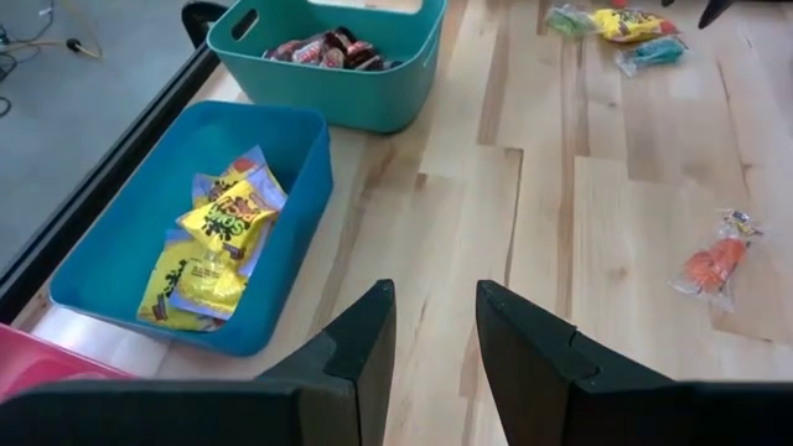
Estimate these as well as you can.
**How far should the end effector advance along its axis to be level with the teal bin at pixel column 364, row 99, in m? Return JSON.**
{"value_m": 0.257}

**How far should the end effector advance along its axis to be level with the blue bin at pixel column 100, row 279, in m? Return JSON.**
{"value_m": 0.143}

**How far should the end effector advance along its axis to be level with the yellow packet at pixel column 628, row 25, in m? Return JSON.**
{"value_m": 0.370}

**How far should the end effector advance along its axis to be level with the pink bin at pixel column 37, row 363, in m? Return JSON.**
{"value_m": 0.133}

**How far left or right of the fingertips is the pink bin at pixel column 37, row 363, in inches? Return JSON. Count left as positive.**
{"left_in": 10.5}

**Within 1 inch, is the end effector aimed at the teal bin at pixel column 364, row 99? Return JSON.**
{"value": false}

